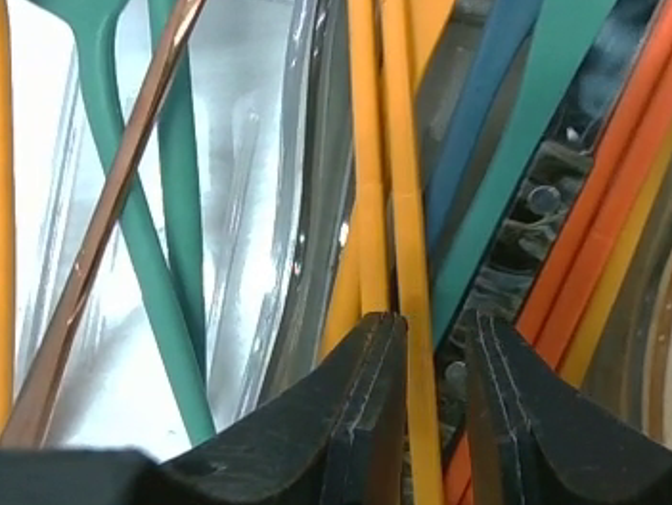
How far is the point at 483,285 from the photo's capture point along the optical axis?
0.160 m

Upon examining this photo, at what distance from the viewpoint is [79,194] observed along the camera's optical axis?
0.696ft

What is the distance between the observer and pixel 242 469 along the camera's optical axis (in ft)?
0.243

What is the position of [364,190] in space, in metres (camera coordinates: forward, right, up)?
(0.147, 0.006, 0.012)

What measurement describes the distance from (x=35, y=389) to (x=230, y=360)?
0.047 meters

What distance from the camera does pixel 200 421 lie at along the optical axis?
0.613 feet

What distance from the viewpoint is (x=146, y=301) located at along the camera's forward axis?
17.8 centimetres

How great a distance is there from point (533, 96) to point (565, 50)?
1.1cm

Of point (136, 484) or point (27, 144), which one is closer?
point (136, 484)

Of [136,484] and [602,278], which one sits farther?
[602,278]

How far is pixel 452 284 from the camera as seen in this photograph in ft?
0.517

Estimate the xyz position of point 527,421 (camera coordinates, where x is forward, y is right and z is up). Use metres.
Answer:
(0.087, 0.022, -0.020)

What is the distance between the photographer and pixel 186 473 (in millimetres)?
70

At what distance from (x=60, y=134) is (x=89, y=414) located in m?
0.076

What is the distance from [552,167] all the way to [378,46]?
42 millimetres

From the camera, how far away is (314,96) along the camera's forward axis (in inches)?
5.77

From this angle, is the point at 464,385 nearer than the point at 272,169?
Yes

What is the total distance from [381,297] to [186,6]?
0.218 ft

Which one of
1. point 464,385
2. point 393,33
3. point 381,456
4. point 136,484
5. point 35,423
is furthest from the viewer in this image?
point 35,423

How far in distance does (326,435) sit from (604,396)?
101 mm

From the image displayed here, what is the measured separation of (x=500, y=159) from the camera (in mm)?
148

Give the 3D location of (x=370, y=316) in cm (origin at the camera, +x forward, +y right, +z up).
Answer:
(13.9, 0.7, -1.2)

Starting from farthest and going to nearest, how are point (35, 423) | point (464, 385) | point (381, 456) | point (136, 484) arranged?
point (35, 423)
point (464, 385)
point (381, 456)
point (136, 484)
